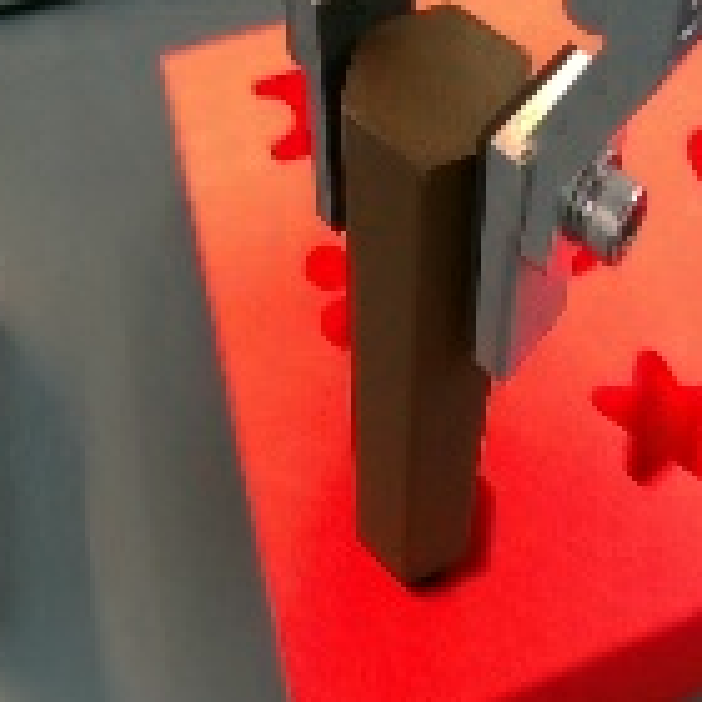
Which sits in front relative to the camera, the surface at [599, 649] or the surface at [12, 193]? surface at [599, 649]
Tell me which of the surface at [488, 458] and the surface at [137, 378] sits nearer to the lens. surface at [488, 458]
is the surface at [313, 47] closer than 30 centimetres to the camera
Return a boolean. True
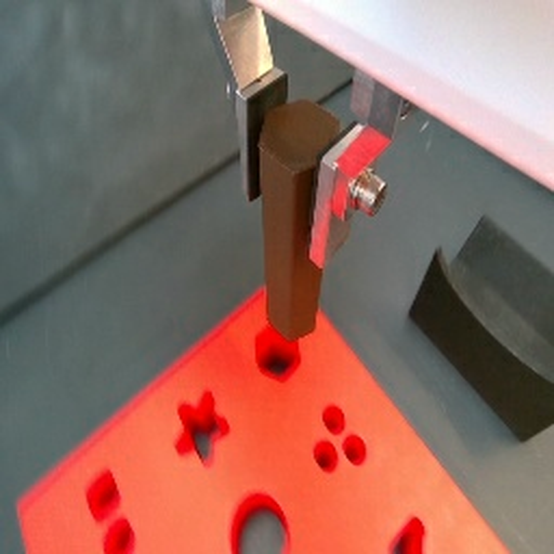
Which sits in front relative to the camera, the surface at [345, 40] or the surface at [189, 221]? surface at [345, 40]
Tell me which of the surface at [304, 516] and the surface at [492, 284] sits nearer to the lens. surface at [304, 516]
is the surface at [40, 345] closer than 51 centimetres to the camera
Return a boolean. True
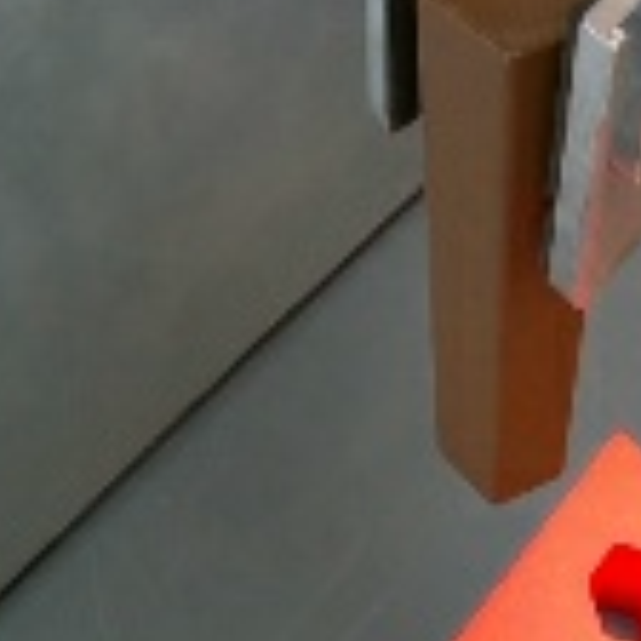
is the surface at [592, 414] closer than 100 centimetres to the camera
Return a boolean. True
